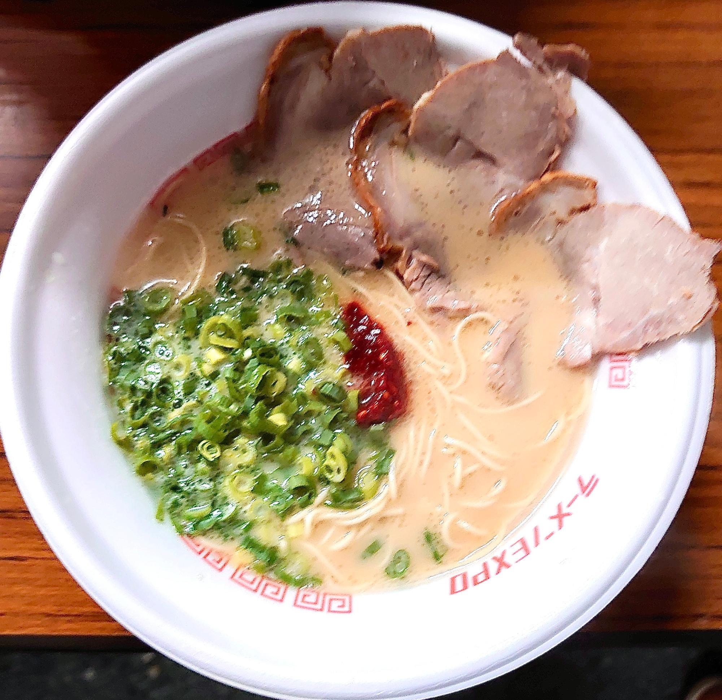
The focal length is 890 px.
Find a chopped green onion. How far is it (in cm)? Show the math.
Pixel: (221, 332)
Edges: (200, 331), (242, 333)
Span in the image = sqrt((242 - 200)^2 + (333 - 331)^2) = 42 px
Physical span: about 1.1 cm
Depth = focal length * physical span / span in the image = 890 * 1.1 / 42 = 23.3 cm
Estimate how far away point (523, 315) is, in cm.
23.9
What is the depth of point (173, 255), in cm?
24.2
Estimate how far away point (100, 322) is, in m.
0.23
